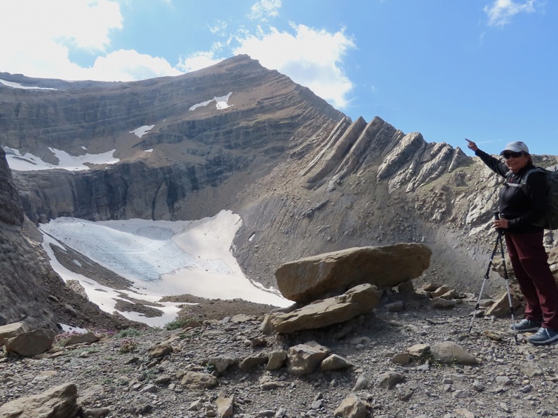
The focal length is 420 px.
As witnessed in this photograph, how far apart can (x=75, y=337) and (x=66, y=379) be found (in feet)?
9.81

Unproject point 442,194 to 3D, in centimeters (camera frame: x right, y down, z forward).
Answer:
(1897, -175, 4893)

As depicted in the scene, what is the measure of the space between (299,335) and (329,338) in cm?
48

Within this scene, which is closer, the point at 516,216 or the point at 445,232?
the point at 516,216

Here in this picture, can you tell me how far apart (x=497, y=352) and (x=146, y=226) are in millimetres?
73775

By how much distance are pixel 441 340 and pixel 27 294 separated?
1909 cm

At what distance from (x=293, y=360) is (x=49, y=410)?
2.96 metres

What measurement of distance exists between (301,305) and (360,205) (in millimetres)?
46832

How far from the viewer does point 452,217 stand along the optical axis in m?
46.2

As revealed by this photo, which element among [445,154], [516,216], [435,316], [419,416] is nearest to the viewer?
[419,416]

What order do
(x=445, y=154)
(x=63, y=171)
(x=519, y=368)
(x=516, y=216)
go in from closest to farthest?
1. (x=519, y=368)
2. (x=516, y=216)
3. (x=445, y=154)
4. (x=63, y=171)

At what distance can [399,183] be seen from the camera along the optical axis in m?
54.1

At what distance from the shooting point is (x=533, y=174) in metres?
5.78

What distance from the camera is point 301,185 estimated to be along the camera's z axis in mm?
64103

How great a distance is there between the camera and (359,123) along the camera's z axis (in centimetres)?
6668

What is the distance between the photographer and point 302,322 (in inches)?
260

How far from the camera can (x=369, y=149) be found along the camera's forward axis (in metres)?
61.9

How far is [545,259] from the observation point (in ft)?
19.4

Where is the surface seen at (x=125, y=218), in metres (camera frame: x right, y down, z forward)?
(-28.84, 1.78, 77.55)

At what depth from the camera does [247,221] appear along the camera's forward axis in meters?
65.3

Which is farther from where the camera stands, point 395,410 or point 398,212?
point 398,212

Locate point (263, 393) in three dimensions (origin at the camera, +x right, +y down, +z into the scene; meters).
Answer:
(-0.21, 2.36, 5.38)

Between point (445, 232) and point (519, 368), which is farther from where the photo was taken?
point (445, 232)
